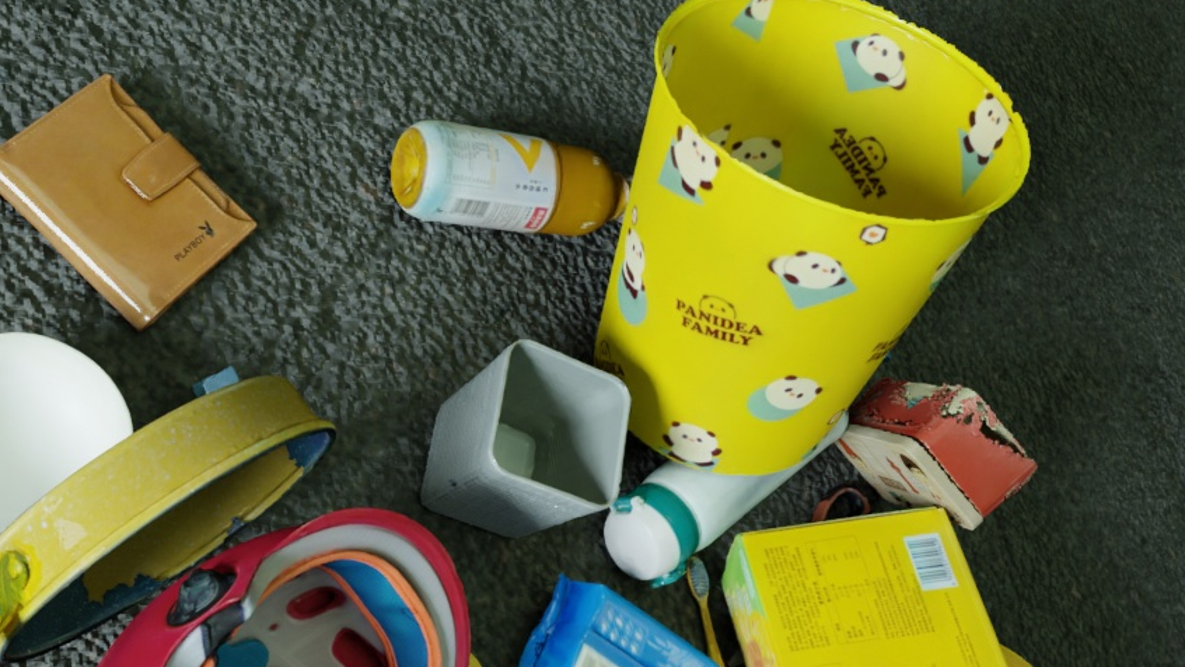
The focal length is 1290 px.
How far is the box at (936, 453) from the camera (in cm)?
96.9
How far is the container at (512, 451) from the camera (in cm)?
82.0
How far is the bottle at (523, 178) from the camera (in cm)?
91.6
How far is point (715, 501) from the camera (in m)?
0.90
